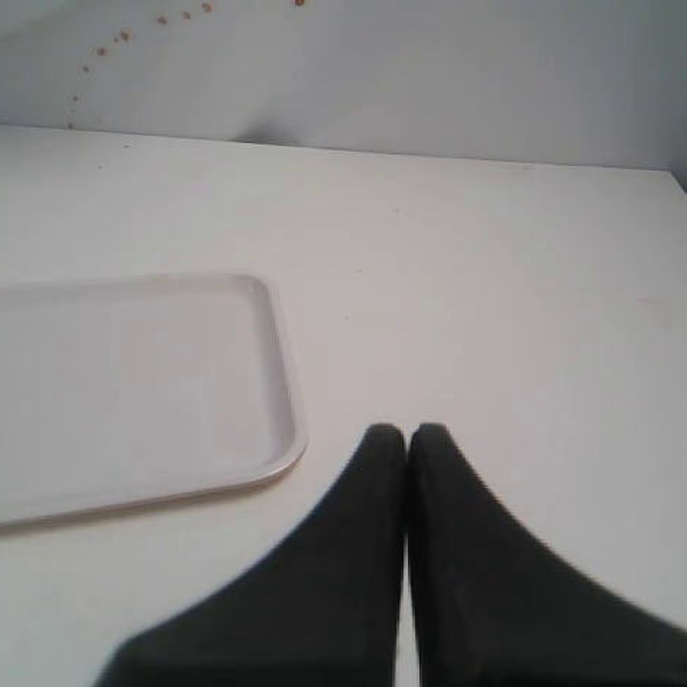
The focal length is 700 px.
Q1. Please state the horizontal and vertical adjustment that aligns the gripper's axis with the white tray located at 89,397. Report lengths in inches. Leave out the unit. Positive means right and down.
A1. -6.4, 4.0

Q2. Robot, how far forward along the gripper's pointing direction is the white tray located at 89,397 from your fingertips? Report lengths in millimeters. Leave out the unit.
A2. 244

